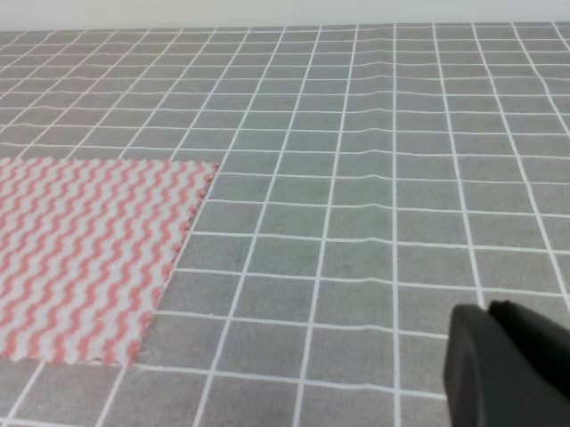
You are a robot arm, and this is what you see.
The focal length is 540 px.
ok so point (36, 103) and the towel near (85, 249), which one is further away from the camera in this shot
point (36, 103)
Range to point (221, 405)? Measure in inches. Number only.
10.5
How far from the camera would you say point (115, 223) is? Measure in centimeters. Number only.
39.7
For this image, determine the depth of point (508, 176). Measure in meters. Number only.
0.412
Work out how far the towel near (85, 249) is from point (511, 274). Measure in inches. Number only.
10.9
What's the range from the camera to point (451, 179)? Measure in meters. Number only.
0.413
